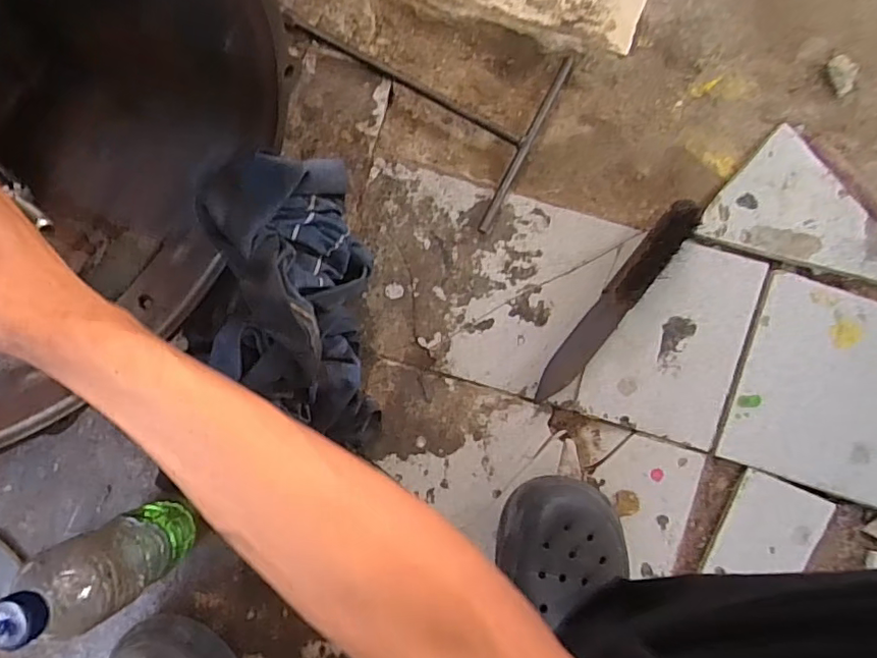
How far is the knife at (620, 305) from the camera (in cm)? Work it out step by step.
Edges: (694, 203), (535, 403)
Physical span across the line of sight ≈ 24.4 cm
Span in the image = √((694 - 535)² + (403 - 203)²) = 256 px
Focal length ≈ 570 px
Depth = focal length · physical span / span in the image = 570 · 24.4 / 256 = 54.3 cm
